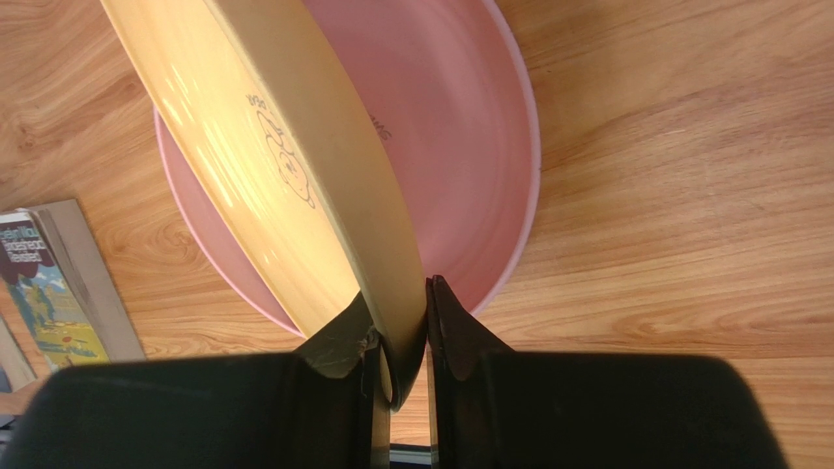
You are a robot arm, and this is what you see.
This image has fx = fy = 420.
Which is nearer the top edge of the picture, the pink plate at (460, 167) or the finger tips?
The pink plate at (460, 167).

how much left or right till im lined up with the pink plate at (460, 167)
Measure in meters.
Right 0.022m.

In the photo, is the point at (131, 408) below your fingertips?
Yes.

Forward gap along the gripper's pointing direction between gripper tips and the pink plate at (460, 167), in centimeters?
About 6.0cm.

